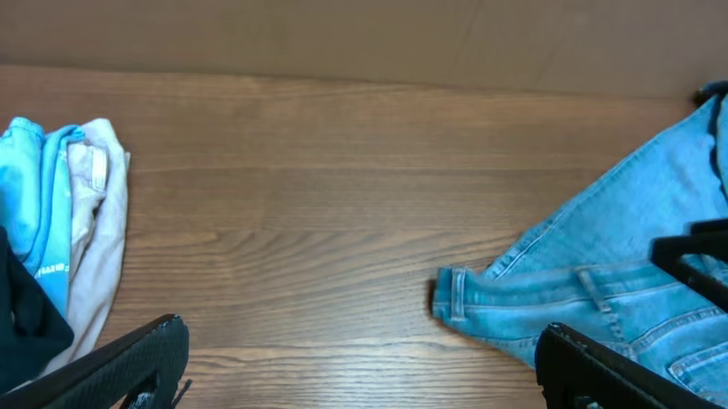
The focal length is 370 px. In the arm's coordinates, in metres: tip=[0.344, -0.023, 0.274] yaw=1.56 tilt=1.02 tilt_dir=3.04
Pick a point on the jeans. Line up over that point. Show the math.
Jeans: pixel (575, 277)
Where the gripper would land: (320, 405)
Gap right in the image ≈ 0.263 m
Gap up in the image ≈ 0.123 m
Image right, in the arm's axes = (cos(yaw), sin(yaw)) = (cos(1.56), sin(1.56)) = (0.011, 1.000)
Image up, in the arm's axes = (-sin(yaw), cos(yaw)) = (-1.000, 0.011)
Move = gap right × image right + gap up × image up = 0.263 × (0.011, 1.000) + 0.123 × (-1.000, 0.011) = (-0.120, 0.264) m
Target = tip + move = (0.344, -0.023) + (-0.120, 0.264) = (0.224, 0.241) m
Length of the move = √((-0.120)² + 0.264²) = 0.290 m
Lined up already (within 0.02 m)? 0.290 ≥ 0.02, so no
